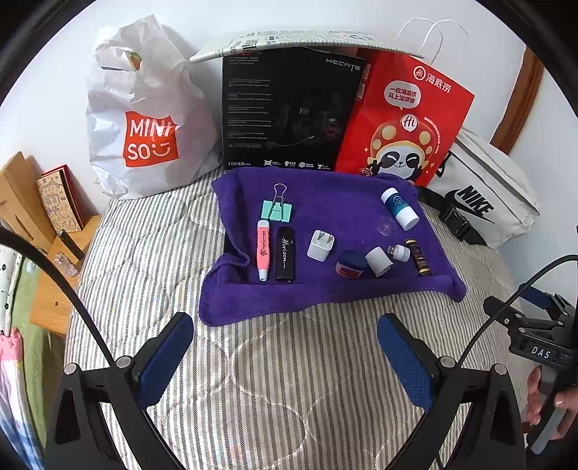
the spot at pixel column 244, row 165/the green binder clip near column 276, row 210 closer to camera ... green binder clip near column 276, row 210
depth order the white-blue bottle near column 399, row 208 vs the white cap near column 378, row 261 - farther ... white-blue bottle
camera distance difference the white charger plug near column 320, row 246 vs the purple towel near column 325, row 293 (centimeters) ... 4
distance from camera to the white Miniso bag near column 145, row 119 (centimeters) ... 21
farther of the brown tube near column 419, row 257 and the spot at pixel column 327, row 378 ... brown tube near column 419, row 257
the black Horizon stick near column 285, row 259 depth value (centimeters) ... 28
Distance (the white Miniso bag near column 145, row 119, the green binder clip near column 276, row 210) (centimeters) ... 23
